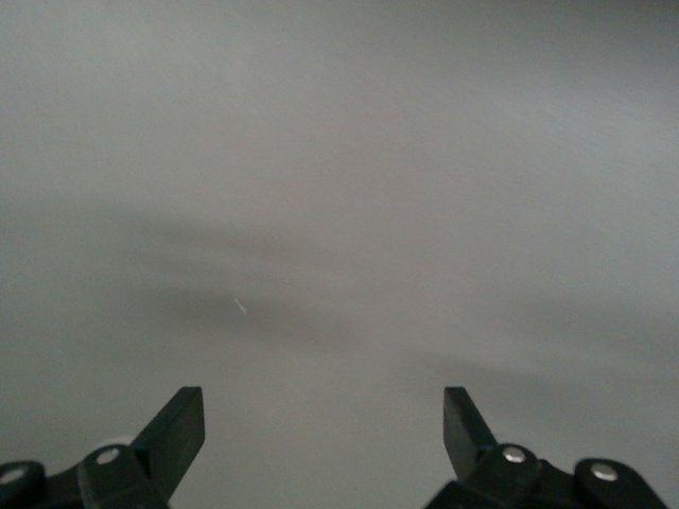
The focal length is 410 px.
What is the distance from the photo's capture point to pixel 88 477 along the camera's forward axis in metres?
0.100

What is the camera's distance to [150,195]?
1.175 ft

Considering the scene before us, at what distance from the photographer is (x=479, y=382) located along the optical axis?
36.6cm

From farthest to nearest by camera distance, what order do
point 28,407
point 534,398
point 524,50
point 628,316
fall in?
point 28,407 > point 534,398 > point 628,316 > point 524,50

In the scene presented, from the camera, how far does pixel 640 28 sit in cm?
29.8

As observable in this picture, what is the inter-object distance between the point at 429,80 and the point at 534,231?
14.8cm

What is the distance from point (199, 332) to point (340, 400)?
14.5 cm

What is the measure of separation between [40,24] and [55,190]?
13.5cm

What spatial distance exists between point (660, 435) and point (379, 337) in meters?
0.263

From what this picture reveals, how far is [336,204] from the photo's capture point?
0.345 metres

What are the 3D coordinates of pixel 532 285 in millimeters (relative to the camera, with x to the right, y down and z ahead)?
(159, 25, 344)

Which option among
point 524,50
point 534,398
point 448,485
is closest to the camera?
point 448,485

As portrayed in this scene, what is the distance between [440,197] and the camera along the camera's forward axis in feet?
1.103

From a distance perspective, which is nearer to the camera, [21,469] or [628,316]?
[21,469]

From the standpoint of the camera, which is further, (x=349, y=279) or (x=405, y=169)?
(x=349, y=279)

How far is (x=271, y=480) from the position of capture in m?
0.407

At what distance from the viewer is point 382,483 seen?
396 mm

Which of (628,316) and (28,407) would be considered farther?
(28,407)

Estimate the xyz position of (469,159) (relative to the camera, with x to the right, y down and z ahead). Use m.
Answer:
(0.101, -0.077, 0.328)

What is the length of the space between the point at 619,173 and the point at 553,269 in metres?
0.090

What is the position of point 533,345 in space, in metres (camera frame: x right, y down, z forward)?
(0.165, 0.077, 0.355)

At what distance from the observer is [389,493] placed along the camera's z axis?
39.8 cm

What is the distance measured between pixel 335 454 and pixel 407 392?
0.096m
